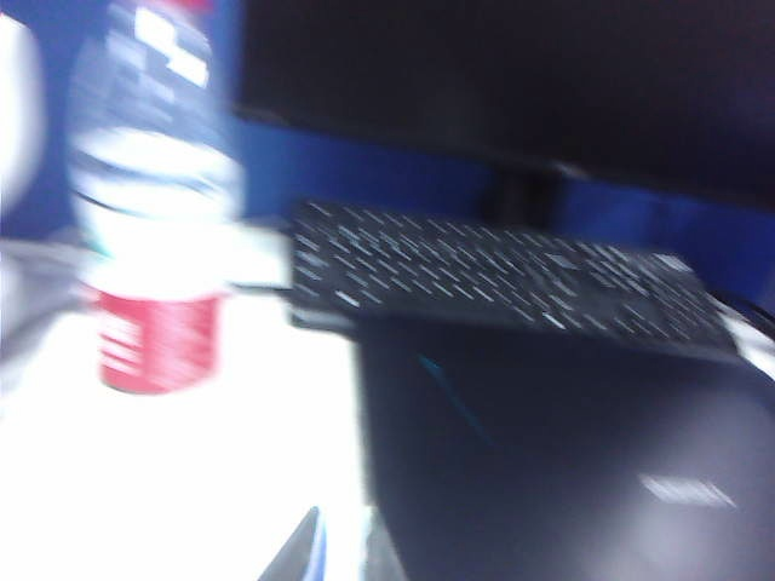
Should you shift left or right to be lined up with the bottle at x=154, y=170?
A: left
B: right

A

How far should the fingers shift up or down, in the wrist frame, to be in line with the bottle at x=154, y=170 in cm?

1.3cm up

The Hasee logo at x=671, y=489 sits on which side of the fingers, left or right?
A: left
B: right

B

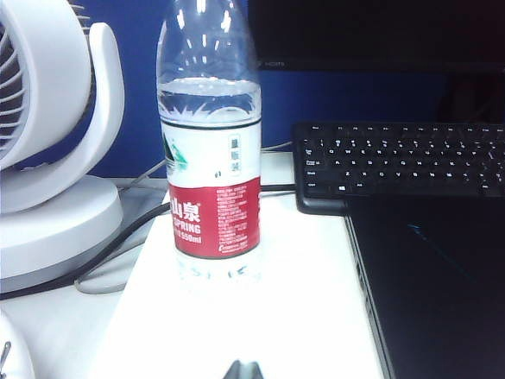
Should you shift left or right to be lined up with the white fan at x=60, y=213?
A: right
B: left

B

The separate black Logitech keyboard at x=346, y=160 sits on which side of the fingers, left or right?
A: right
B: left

A

